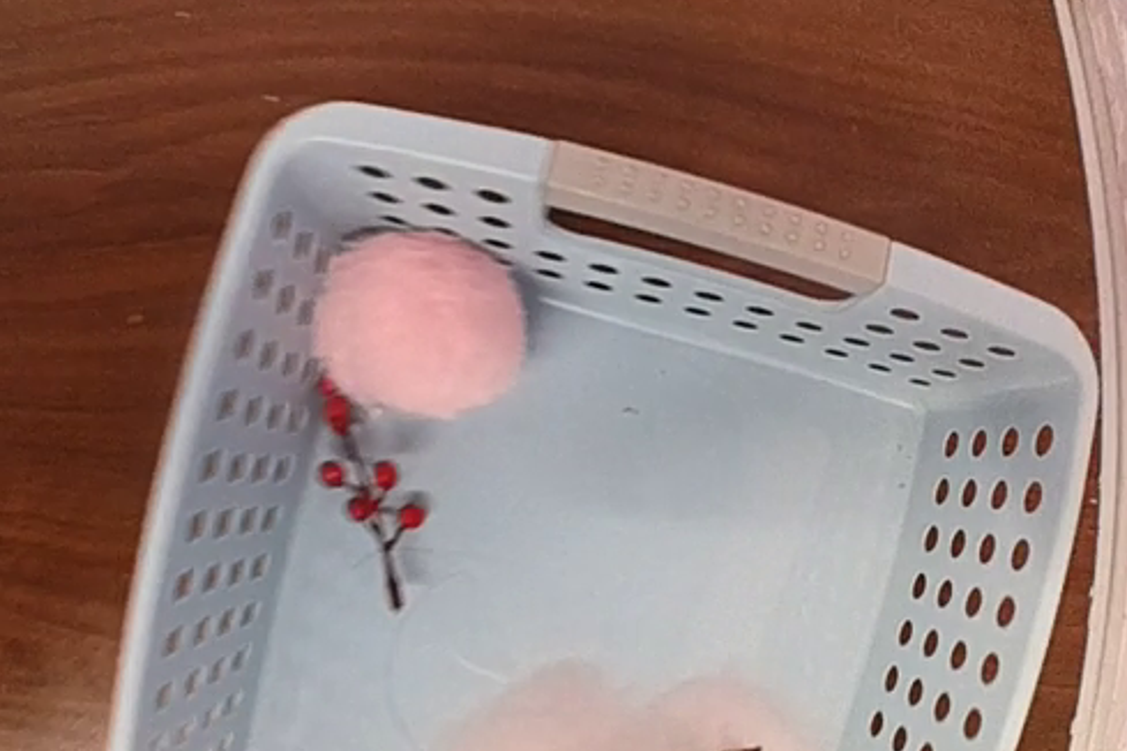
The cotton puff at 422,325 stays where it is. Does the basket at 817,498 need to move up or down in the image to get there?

Up.

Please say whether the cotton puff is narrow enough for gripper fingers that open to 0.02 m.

No.

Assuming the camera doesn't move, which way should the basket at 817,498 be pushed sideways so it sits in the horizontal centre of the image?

Left.

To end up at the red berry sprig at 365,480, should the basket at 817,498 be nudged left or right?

Left.

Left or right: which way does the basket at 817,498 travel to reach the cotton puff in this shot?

Left.

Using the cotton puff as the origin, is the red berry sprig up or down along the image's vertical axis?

Down.

